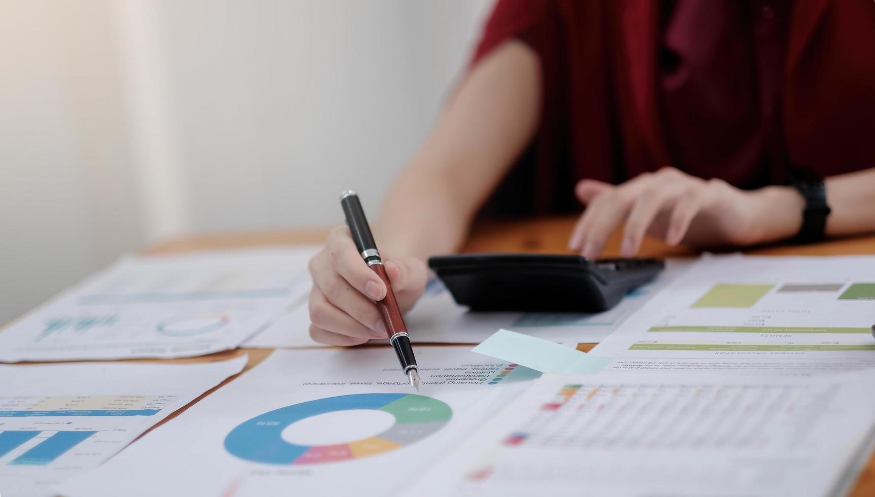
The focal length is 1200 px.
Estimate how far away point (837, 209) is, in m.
0.91
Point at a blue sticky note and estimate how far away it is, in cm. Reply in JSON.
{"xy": [541, 354], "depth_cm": 70.2}
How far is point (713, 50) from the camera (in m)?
1.04
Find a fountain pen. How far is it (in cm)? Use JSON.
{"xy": [389, 298], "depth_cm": 74.9}
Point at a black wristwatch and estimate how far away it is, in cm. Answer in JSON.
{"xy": [811, 204], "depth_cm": 91.2}
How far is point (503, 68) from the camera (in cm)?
114.8
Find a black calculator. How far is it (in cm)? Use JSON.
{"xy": [541, 280], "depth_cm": 78.5}
